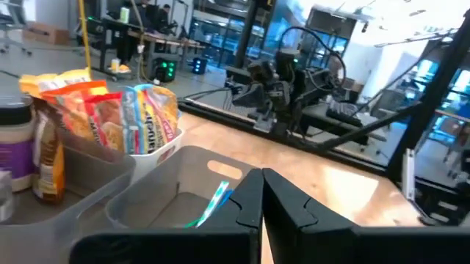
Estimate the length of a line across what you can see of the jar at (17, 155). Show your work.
True span ≈ 11.7 cm
Endpoints: (17, 97), (17, 191)
Span in the image = 191 - 97 = 94 px
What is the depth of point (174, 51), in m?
4.499
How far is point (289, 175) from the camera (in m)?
0.550
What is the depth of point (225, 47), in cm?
462.9
